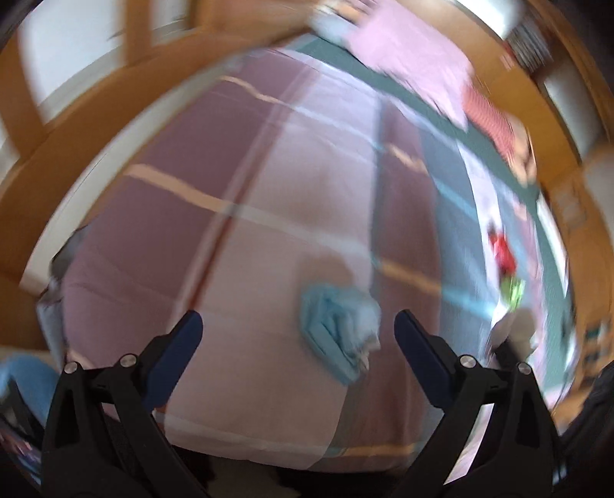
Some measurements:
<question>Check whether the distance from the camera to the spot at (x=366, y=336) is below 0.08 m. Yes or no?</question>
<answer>No</answer>
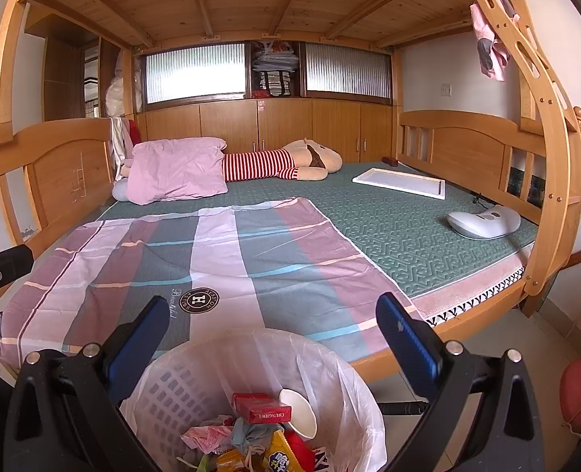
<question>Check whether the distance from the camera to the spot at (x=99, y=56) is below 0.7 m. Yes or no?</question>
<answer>No</answer>
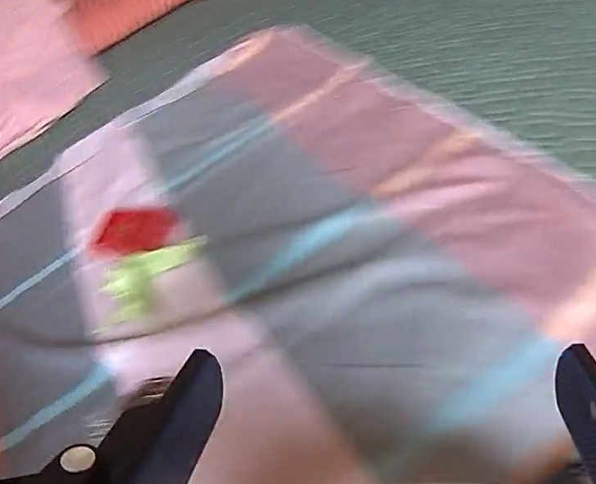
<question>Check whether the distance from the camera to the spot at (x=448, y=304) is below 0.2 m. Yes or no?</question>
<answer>No</answer>
